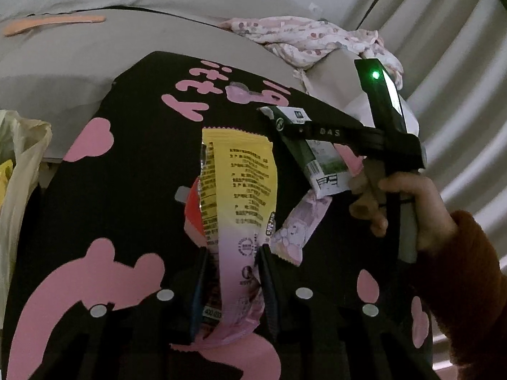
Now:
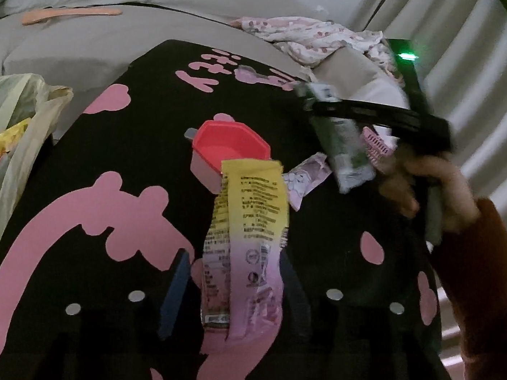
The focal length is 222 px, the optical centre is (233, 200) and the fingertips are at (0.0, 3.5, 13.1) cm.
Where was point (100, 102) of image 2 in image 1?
[80, 145]
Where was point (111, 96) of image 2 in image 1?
[92, 136]
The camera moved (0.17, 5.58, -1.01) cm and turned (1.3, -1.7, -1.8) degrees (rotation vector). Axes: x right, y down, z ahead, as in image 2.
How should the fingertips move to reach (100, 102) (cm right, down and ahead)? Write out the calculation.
Same point in image 1: (80, 145)
Lens distortion: too large to triangulate
Depth by eye ≈ 21.0 cm
Right of the camera ≈ -15.8 cm
Down from the camera ≈ -11.6 cm
Offset = (right, down, depth) - fingertips = (-15.8, -11.6, 21.0) - (0.0, 3.5, 13.1) = (-15.8, -15.1, 7.9) cm
Would closing now pinch that exact spot? no
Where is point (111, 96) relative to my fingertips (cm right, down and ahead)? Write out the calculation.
Same point in image 1: (92, 136)
Lens distortion: too large to triangulate
Depth by eye ≈ 22.2 cm
Right of the camera ≈ -15.1 cm
Down from the camera ≈ -12.8 cm
Offset = (right, down, depth) - fingertips = (-15.1, -12.8, 22.2) - (0.0, 3.5, 13.1) = (-15.1, -16.3, 9.1) cm
Would closing now pinch that exact spot? no
